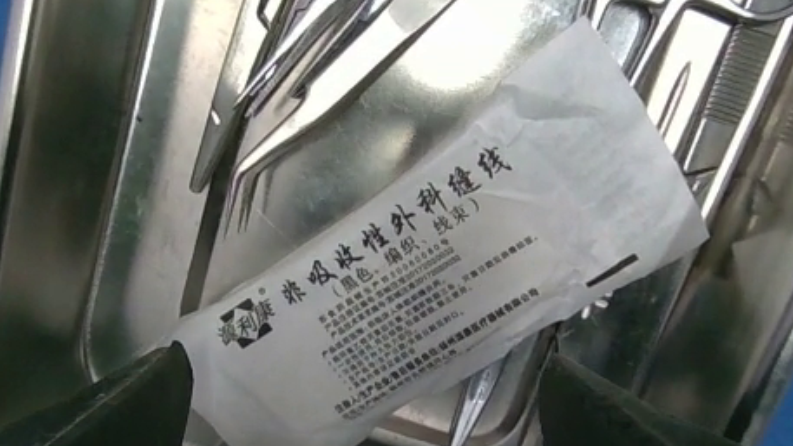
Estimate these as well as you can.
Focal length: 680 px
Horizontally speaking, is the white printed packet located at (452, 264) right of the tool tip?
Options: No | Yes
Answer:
Yes
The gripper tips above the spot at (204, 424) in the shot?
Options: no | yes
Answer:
yes
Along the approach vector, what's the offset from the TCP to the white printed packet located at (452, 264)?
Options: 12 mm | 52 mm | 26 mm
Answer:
26 mm
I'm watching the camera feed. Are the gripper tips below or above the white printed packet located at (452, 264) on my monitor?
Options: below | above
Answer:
below
